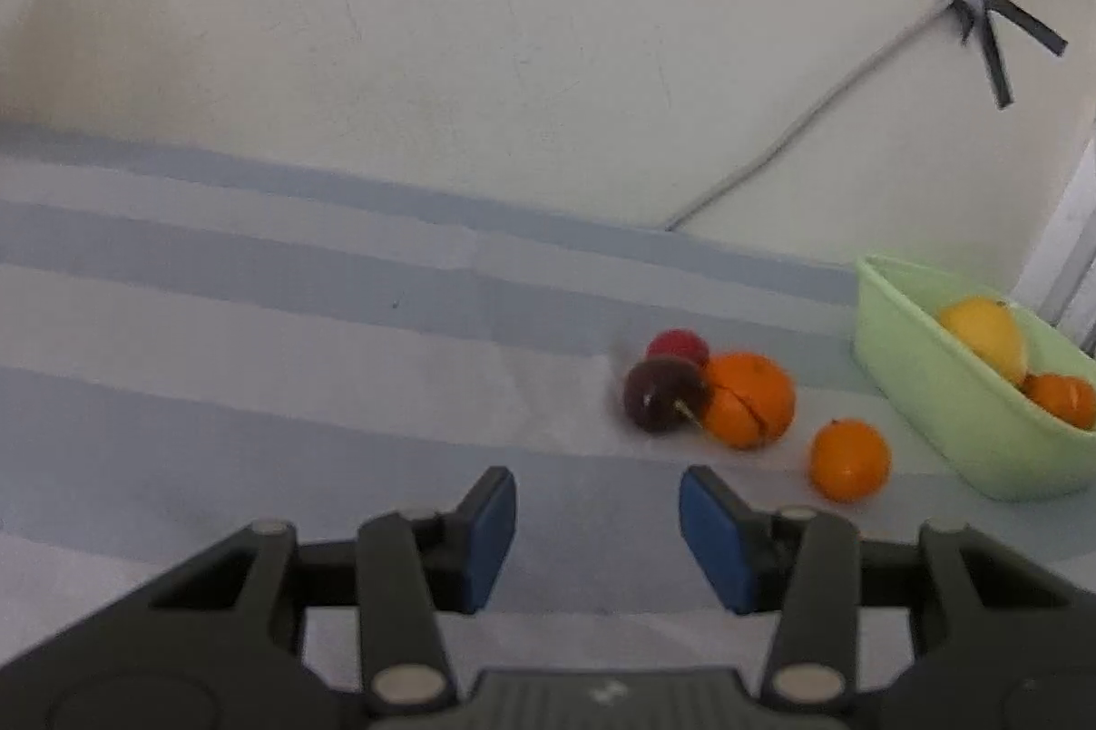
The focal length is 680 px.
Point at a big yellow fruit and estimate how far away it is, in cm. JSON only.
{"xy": [983, 322], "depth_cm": 31.8}
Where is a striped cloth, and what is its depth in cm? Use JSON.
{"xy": [126, 351], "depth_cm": 17.7}
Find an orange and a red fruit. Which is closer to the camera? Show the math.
Orange: pixel (751, 404), depth ≈ 23.7 cm
Red fruit: pixel (680, 343), depth ≈ 26.2 cm
Comparison: 23.7 < 26.2
Closer to the camera: orange
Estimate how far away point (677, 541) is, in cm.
19.4
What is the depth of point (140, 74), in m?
0.308
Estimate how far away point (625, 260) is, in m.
0.387
